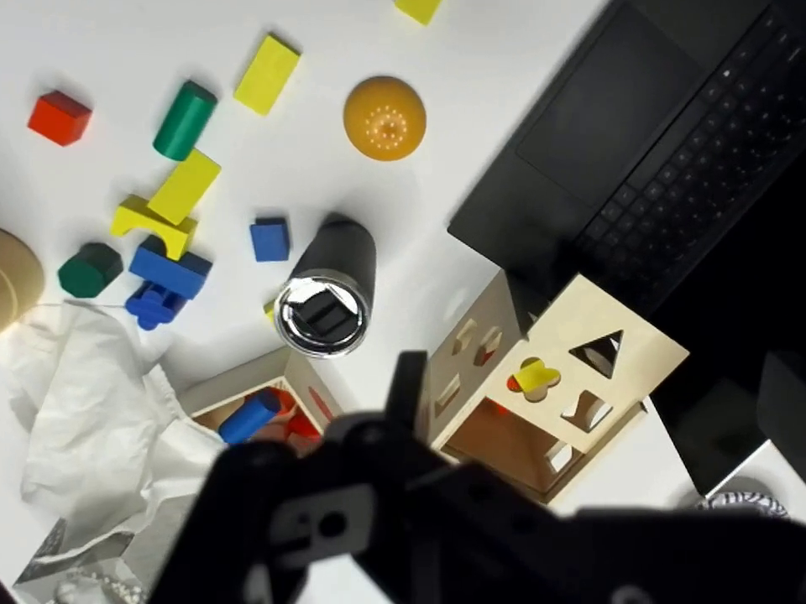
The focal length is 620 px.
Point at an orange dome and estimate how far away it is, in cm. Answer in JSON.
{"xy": [384, 106], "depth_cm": 51.9}
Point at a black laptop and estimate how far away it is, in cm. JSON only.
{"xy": [738, 173], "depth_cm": 57.0}
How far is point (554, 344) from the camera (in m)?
0.497
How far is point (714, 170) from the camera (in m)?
0.567
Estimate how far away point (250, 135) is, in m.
0.536
